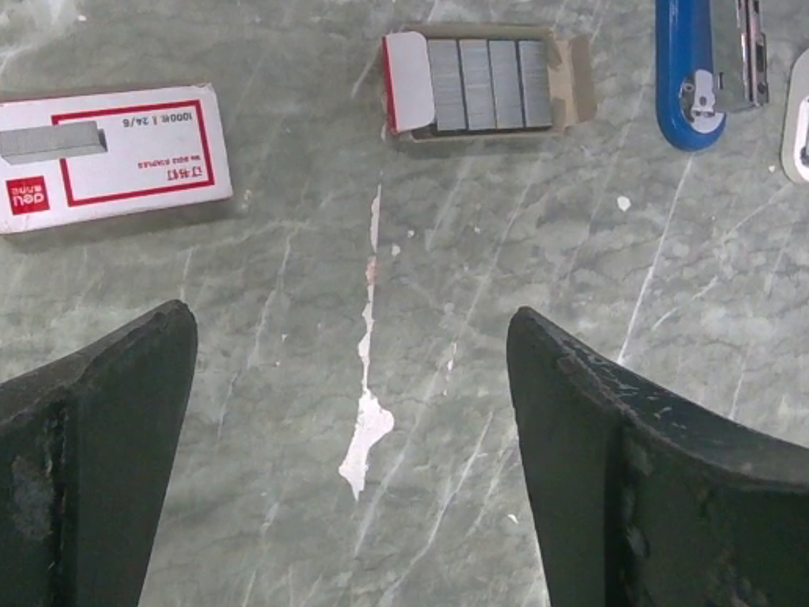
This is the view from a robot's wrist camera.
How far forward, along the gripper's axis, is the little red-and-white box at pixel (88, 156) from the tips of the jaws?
6.3 centimeters
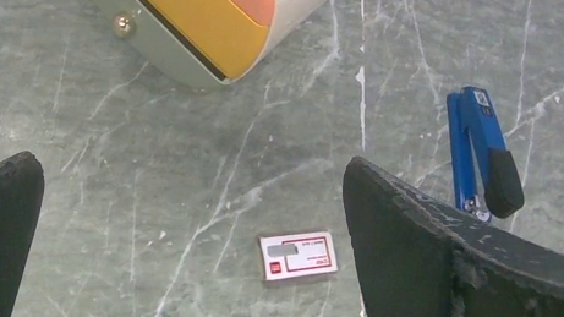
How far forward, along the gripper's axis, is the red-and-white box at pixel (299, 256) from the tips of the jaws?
10.8 centimeters
